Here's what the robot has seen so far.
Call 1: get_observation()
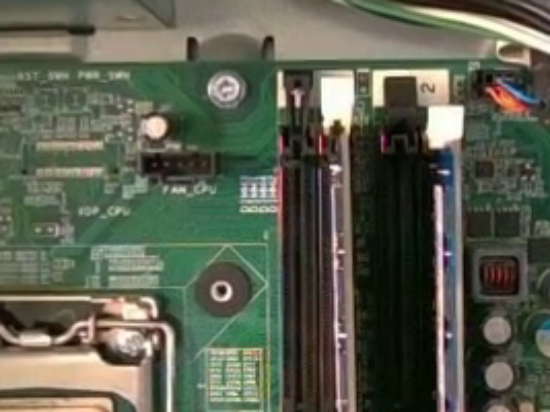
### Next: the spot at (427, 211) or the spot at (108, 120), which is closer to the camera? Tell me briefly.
It looks like the spot at (427, 211) is nearer.

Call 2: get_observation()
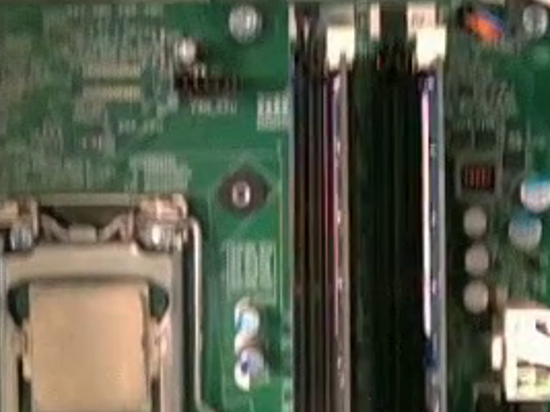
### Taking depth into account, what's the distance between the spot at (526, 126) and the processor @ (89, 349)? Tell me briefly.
About 12.3 cm apart.

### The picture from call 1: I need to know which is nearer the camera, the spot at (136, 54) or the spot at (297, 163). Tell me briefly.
Should be the spot at (297, 163).

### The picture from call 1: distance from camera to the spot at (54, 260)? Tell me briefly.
18.1 cm, roughly.

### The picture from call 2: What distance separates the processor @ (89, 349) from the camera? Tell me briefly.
20.7 cm, roughly.

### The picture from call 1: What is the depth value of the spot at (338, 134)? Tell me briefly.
I'd say 15.7 cm.

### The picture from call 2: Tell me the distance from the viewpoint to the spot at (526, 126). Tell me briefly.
The depth is 20.4 cm.

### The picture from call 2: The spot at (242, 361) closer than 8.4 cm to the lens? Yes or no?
no

